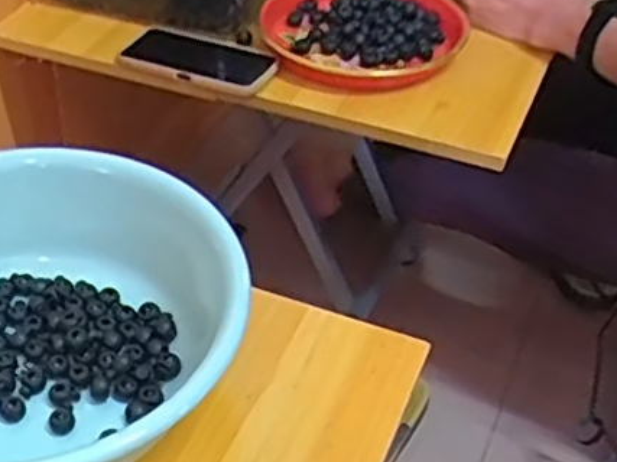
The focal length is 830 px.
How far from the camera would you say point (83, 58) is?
2.985 ft

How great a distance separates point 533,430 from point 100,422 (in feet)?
2.622

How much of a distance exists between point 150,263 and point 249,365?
0.109 metres

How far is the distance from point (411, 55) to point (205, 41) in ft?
0.710

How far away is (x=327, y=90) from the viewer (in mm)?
872

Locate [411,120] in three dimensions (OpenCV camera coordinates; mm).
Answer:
(93, -102, 859)

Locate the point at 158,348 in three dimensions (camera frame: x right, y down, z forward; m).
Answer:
(-0.107, 0.084, 0.581)

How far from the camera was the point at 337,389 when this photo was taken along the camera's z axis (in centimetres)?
59.0

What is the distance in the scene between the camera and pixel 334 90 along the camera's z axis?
87.6 centimetres

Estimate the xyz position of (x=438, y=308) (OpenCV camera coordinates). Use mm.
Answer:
(209, 134, 1427)

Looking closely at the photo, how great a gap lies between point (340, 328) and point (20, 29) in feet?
1.801

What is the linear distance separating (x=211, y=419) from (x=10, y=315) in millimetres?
177

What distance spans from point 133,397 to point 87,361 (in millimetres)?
47

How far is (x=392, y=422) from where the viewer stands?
22.59 inches

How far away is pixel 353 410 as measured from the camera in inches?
22.69

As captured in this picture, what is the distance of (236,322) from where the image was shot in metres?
0.481

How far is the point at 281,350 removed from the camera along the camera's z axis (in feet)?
2.001

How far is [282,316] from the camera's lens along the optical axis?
639 millimetres
